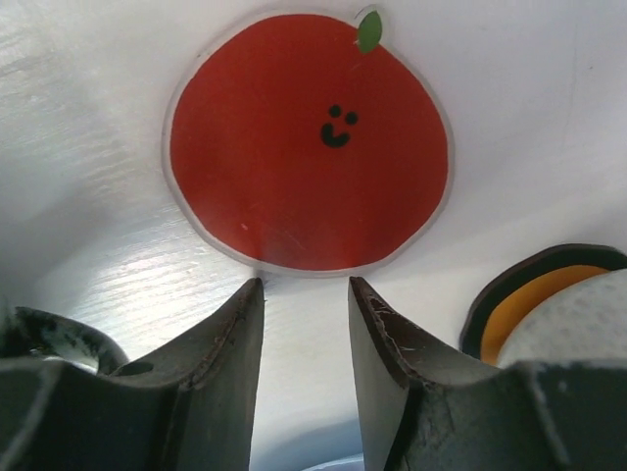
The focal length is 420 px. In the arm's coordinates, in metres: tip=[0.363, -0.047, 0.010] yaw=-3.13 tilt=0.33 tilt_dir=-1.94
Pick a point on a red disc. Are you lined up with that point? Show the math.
Red disc: pixel (309, 166)
Spot straight below the gripper: (304, 283)
Gap right in the image ~ 0.002 m
Gap up in the image ~ 0.045 m
Image right, in the arm's axes = (cos(yaw), sin(yaw)) = (cos(-3.13), sin(-3.13)) = (-1.000, -0.012)
Image up, in the arm's axes = (-sin(yaw), cos(yaw)) = (0.012, -1.000)
Move = gap right * image right + gap up * image up = 0.002 * (-1.000, -0.012) + 0.045 * (0.012, -1.000) = (-0.001, -0.045) m
Goal = tip + move = (0.363, -0.047) + (-0.001, -0.045) = (0.362, -0.092) m
Distance to move = sqrt((-0.001)**2 + (-0.045)**2) = 0.045 m
Lined up (within 0.02 m)? 0.045 >= 0.02, so no
